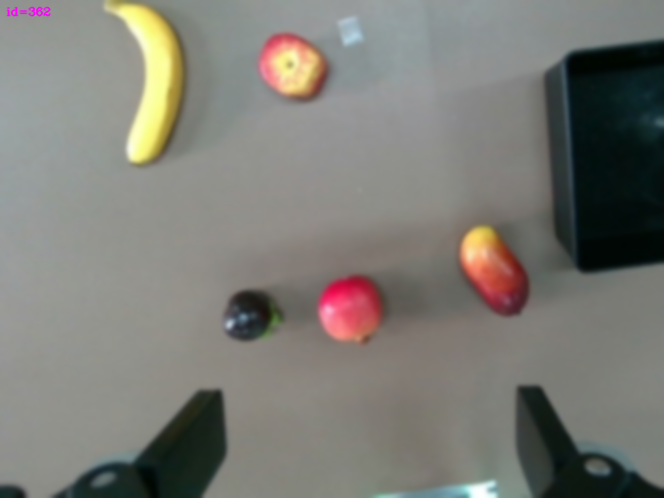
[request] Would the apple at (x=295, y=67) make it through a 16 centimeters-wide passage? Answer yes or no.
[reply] Yes
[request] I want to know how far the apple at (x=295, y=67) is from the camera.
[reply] 53.9 centimeters
